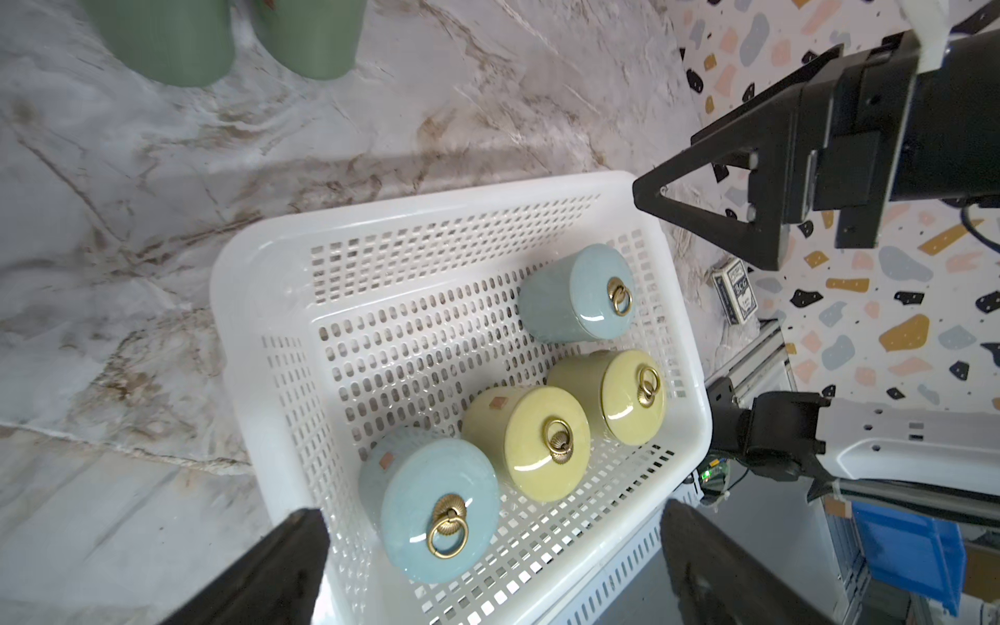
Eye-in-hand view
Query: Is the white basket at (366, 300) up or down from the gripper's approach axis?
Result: To aim directly at the white basket at (366, 300), the end effector must shift, in its own frame, down.
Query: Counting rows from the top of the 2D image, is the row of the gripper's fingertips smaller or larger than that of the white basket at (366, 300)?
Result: The row number is larger for the gripper's fingertips.
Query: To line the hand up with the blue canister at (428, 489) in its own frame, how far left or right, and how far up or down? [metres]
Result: Shift 0.039 m to the left and 0.089 m down.
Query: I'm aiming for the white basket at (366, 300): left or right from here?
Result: Looks like left.
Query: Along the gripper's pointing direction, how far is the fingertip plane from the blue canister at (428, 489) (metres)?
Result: Still 0.084 m.
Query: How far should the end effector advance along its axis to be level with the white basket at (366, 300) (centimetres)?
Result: 20.2 cm more.
